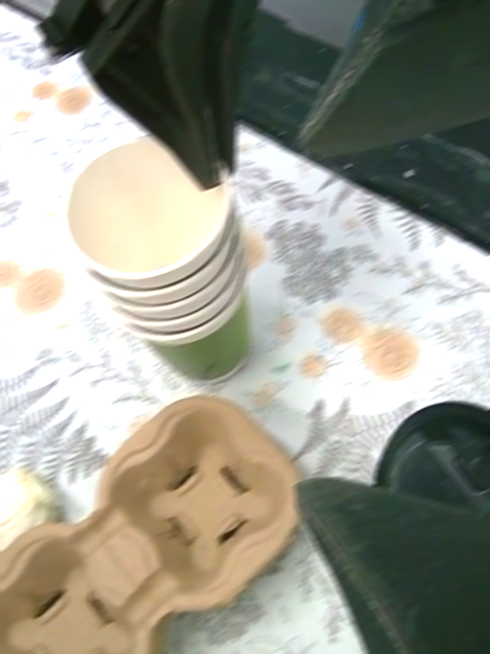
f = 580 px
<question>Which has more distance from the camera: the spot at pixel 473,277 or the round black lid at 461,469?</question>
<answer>spot at pixel 473,277</answer>
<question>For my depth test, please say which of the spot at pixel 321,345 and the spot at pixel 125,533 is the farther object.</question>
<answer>spot at pixel 321,345</answer>
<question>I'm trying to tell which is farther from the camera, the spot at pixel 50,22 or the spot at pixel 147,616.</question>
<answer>spot at pixel 147,616</answer>
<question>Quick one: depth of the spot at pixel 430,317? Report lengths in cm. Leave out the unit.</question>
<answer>43.0</answer>
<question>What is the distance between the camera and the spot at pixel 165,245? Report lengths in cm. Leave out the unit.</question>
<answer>31.0</answer>
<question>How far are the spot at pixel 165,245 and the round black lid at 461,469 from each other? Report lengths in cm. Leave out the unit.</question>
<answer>21.6</answer>
